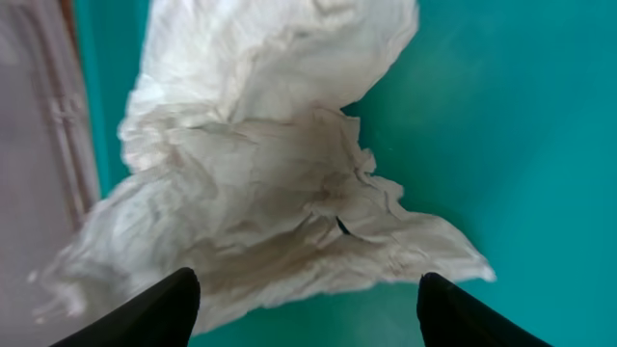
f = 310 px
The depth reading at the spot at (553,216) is 11.9 cm.
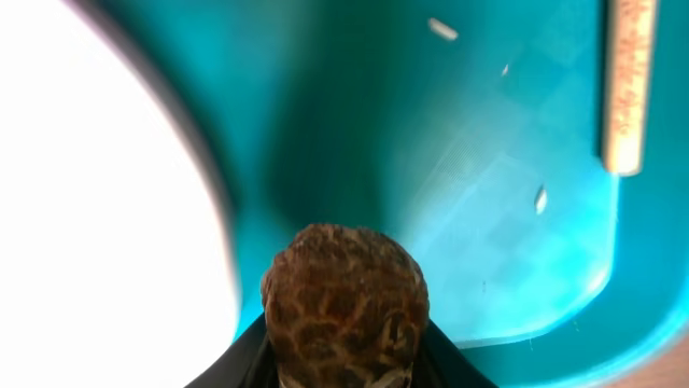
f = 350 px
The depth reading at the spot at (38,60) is 8.3 cm.
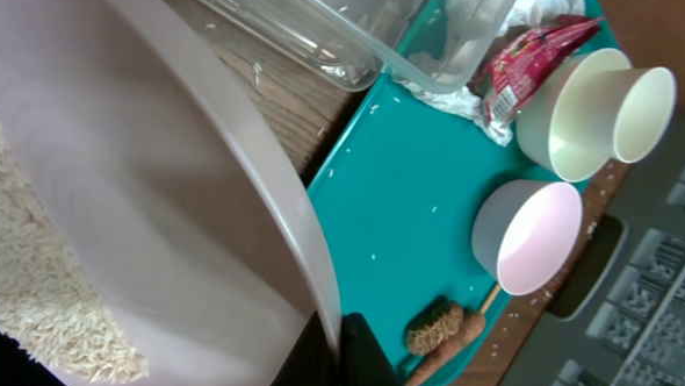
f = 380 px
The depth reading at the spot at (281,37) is 24.4 cm.
